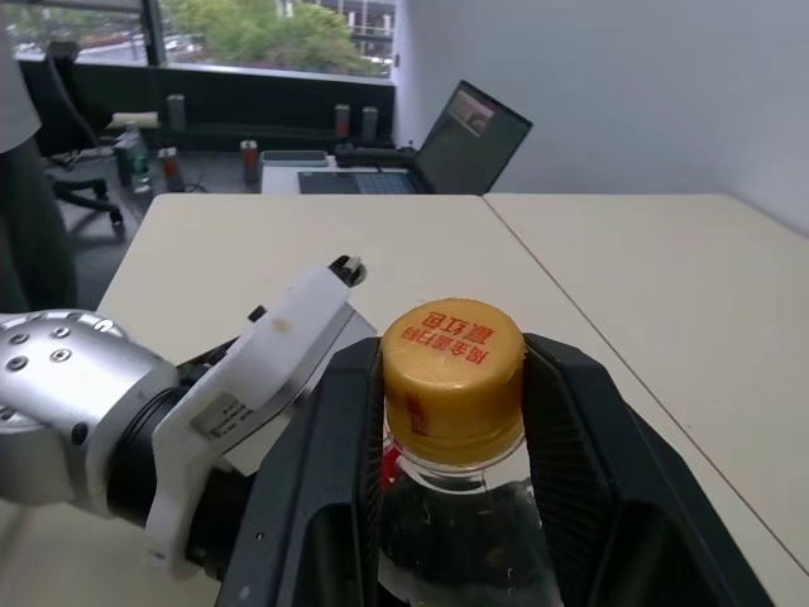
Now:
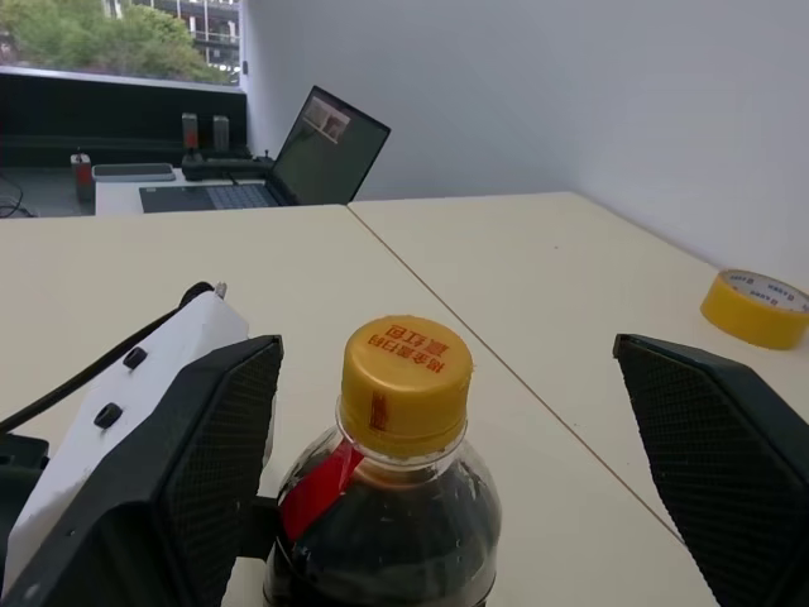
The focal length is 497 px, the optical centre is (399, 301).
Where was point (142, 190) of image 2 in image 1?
[300, 174]
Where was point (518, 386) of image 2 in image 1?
[637, 386]
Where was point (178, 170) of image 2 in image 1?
[332, 157]
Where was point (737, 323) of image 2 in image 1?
out of view
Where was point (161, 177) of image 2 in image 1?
[316, 163]
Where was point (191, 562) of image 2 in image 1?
on the gripper
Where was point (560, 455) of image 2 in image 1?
hidden
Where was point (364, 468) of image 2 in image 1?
moved
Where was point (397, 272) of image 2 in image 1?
[526, 264]
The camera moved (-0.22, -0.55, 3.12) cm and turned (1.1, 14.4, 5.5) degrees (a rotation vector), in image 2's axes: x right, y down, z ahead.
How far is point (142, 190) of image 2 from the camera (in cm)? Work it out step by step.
Match in image 1: (300, 174)
Lens distortion: small
Without the rotation = (300, 174) rotated by (-1.1, -14.4, -5.5) degrees = (148, 190)
Shift in x = 148 - 142 = 6 px, too small to triangulate
Depth ≈ 86.5 cm
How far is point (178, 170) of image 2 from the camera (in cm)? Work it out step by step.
Match in image 1: (332, 157)
Lens distortion: small
Without the rotation = (332, 157) rotated by (-1.1, -14.4, -5.5) degrees = (184, 171)
Shift in x = 184 - 178 = 6 px, too small to triangulate
Depth ≈ 92.4 cm
